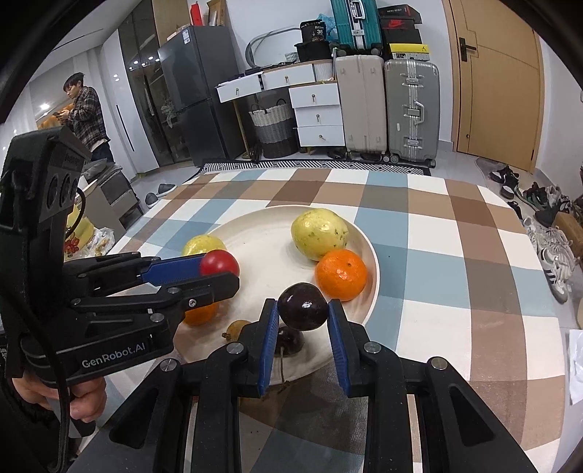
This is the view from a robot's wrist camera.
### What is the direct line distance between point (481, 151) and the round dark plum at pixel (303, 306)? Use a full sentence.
Measured point to point, point (481, 151) and the round dark plum at pixel (303, 306) are 2757 millimetres apart.

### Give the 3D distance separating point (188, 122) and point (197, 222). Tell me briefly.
The distance from point (188, 122) to point (197, 222) is 2710 millimetres.

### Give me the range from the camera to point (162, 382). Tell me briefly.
The camera's distance to point (162, 382) comes out to 52 millimetres.

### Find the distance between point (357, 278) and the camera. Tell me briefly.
Looking through the camera, point (357, 278) is about 179 millimetres away.

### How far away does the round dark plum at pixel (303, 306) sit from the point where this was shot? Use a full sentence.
In camera coordinates, the round dark plum at pixel (303, 306) has a depth of 121 millimetres.

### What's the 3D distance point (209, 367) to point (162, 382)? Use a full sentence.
In the real scene, point (209, 367) and point (162, 382) are separated by 18 millimetres, point to point.

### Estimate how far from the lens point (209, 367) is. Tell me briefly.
The camera sees point (209, 367) at a depth of 63 millimetres.

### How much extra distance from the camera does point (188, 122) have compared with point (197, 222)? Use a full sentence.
Measured from the camera, point (188, 122) sits behind point (197, 222) by 1834 millimetres.

